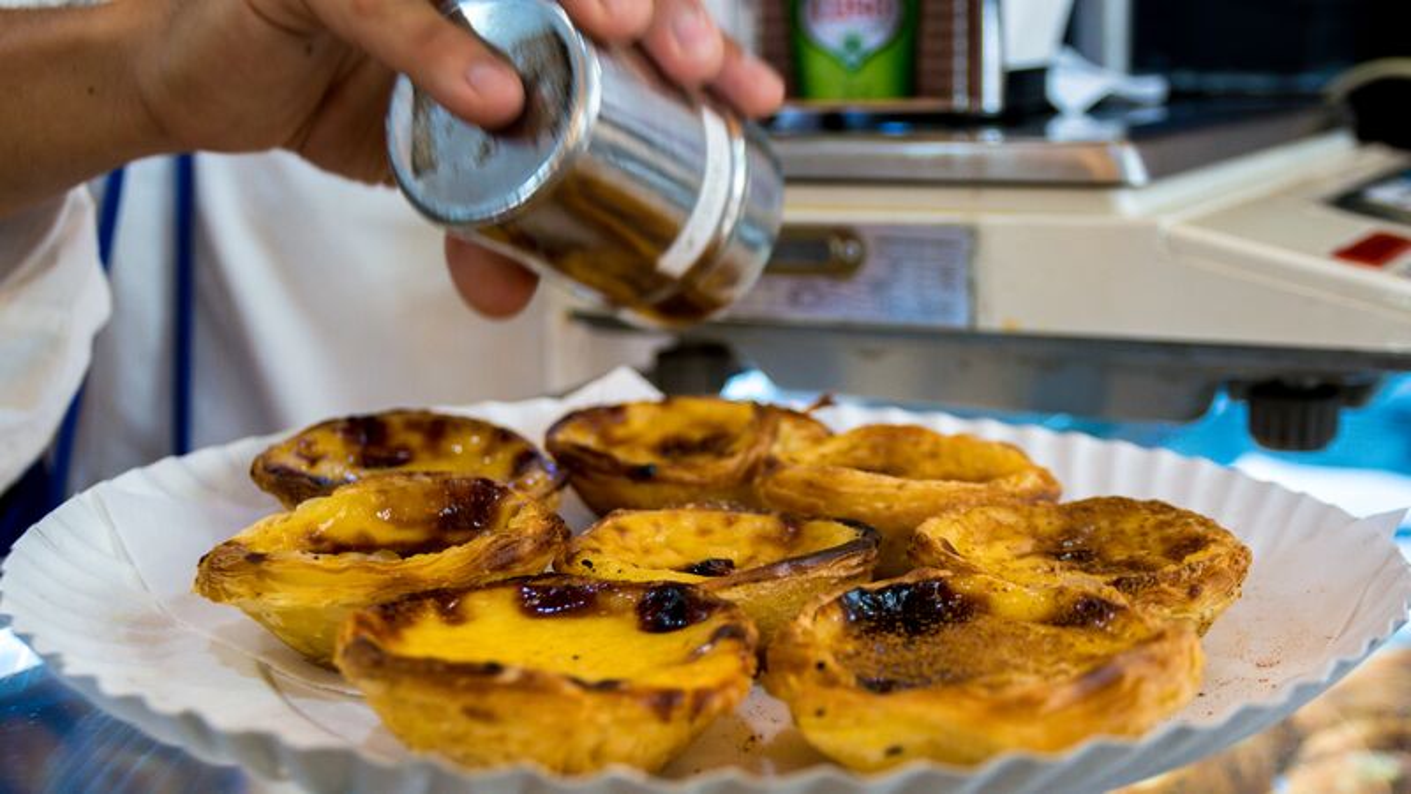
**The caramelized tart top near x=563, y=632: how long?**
7.8 cm

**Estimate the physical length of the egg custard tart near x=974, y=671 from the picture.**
8.0 cm

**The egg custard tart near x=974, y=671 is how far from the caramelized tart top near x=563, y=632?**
7.9 cm

